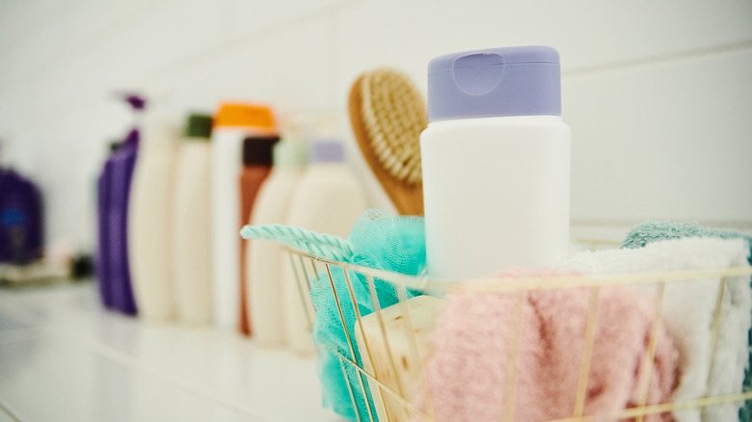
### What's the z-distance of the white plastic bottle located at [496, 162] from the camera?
323 millimetres.

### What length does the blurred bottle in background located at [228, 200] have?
207 millimetres.

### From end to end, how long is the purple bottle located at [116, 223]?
230 millimetres.

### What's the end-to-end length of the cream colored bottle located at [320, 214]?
169 millimetres.

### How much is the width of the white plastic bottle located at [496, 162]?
76 millimetres.

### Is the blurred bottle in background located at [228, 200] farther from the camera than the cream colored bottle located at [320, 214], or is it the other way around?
The blurred bottle in background.

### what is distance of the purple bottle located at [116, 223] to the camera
681 millimetres.

